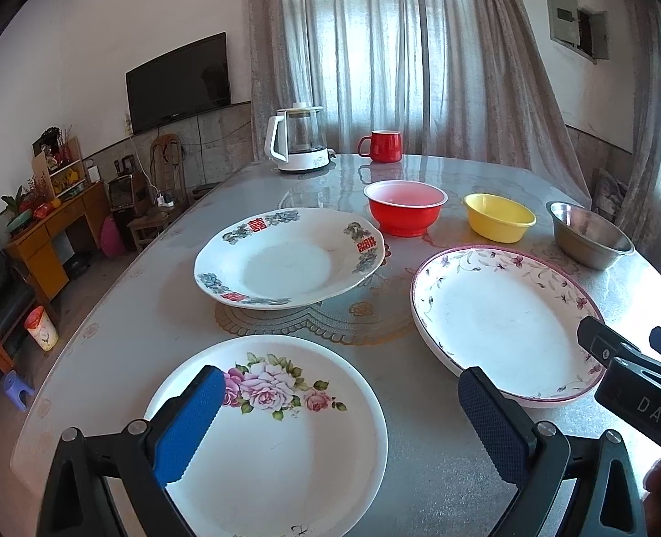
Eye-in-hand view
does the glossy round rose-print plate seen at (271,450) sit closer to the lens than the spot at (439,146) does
yes
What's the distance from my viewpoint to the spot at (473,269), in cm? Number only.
28.5
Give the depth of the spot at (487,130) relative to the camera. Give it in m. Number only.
1.456
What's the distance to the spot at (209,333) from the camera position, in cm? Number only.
24.0
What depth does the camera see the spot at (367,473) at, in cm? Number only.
11.5
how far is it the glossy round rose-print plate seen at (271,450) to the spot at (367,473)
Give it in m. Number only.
0.065
